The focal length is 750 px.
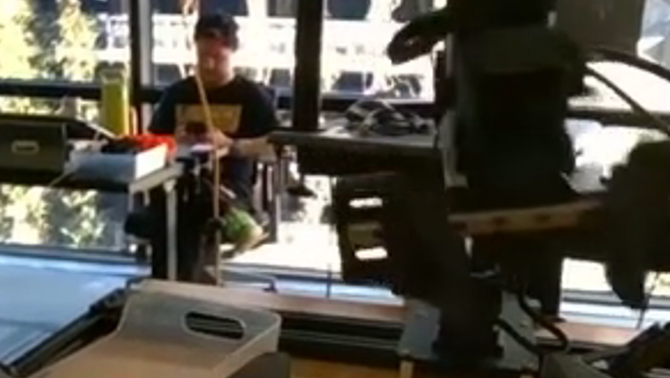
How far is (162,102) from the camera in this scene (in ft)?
9.552

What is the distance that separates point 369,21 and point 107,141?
1.357 meters

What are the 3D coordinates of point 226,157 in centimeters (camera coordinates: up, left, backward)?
(11.1, 40.2, -279.5)

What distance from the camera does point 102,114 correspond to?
93.20 inches

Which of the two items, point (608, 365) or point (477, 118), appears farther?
point (608, 365)

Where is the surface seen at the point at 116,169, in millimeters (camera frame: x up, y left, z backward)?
(50, 592, -2030)

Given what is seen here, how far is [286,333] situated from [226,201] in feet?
6.759

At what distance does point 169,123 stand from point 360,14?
90.4cm

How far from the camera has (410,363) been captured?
67.3 centimetres

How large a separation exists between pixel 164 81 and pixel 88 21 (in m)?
0.433

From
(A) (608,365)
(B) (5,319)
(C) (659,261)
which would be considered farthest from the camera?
(B) (5,319)

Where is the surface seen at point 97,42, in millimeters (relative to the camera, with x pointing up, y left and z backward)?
(652, 1067, -3424)

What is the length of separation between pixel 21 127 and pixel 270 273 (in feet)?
4.288

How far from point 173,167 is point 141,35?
129.7 cm

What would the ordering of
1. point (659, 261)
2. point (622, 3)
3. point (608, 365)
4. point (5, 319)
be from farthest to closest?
point (5, 319) > point (622, 3) > point (608, 365) > point (659, 261)

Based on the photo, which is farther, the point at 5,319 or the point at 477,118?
the point at 5,319

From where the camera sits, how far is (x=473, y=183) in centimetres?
45.4

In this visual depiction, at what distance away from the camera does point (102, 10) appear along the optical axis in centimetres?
339.8

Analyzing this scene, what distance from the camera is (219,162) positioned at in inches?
108.60

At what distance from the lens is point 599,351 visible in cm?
67.7

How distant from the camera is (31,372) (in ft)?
1.998

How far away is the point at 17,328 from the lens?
2.981 m
